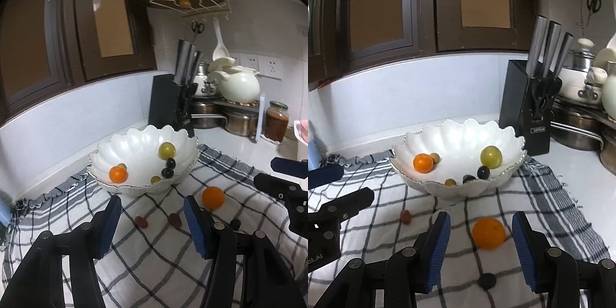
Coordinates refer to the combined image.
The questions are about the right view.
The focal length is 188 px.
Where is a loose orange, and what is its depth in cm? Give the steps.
Pixel: (488, 233)
Edges: (472, 238), (505, 228)
Size in pixels = sqrt((505 - 472)**2 + (238 - 228)**2) = 34 px
Actual size ~ 4.5 cm
Distance from the camera = focal length * actual size / size in pixels = 188 * 4.5 / 34 = 24.9 cm
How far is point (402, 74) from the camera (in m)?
0.43
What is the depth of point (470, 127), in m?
0.49
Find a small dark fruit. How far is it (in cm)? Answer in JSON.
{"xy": [487, 281], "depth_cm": 19.4}
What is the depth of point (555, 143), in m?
0.52
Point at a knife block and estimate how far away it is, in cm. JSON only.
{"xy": [526, 114], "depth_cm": 40.5}
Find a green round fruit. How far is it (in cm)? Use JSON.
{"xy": [491, 157], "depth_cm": 38.4}
